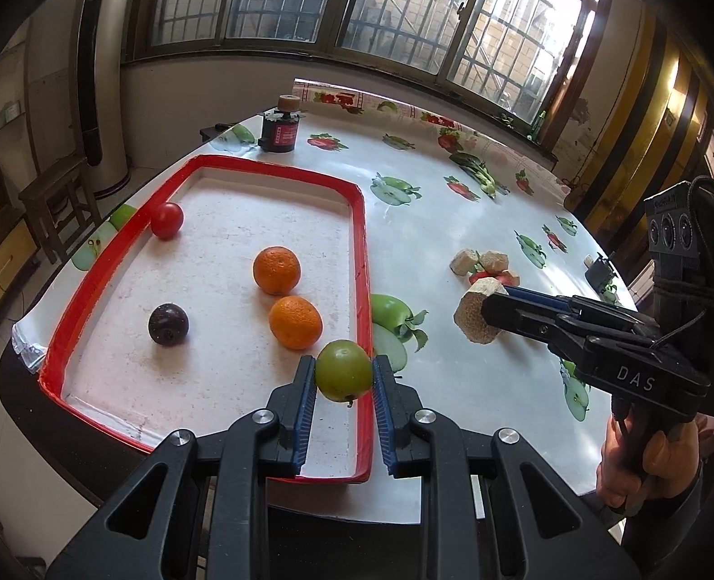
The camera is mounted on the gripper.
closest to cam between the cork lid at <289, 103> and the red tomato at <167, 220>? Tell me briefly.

The red tomato is nearer.

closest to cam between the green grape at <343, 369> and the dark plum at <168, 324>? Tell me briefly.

The green grape is nearer.

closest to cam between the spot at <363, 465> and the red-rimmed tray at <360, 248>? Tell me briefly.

The spot at <363, 465> is nearer.

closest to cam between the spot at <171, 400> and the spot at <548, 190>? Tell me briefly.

The spot at <171, 400> is nearer.

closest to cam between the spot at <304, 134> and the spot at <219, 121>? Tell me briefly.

The spot at <304, 134> is nearer.

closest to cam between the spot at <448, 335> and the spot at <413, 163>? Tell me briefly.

The spot at <448, 335> is nearer.

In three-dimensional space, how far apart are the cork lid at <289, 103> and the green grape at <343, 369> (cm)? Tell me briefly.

39.4 centimetres

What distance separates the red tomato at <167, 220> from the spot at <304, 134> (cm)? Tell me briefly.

About 36.7 centimetres.

